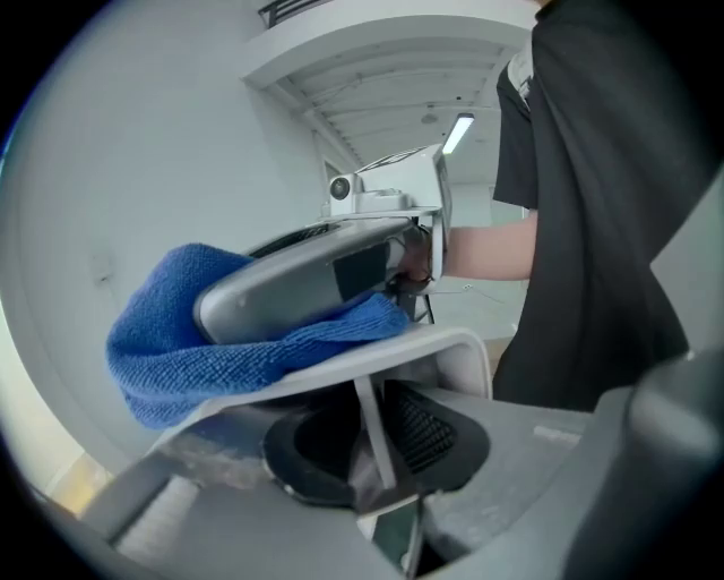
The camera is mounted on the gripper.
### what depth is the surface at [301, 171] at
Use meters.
1.283 m

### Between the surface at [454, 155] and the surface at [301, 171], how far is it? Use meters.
3.121 m

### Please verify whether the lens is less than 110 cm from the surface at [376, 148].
no

